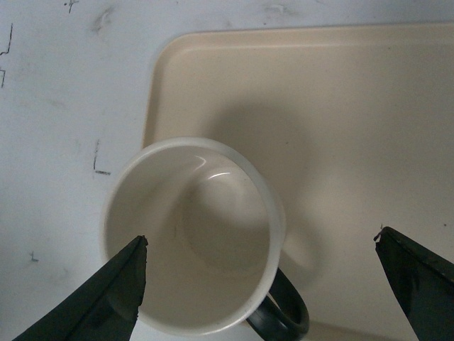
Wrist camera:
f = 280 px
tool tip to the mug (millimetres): 123
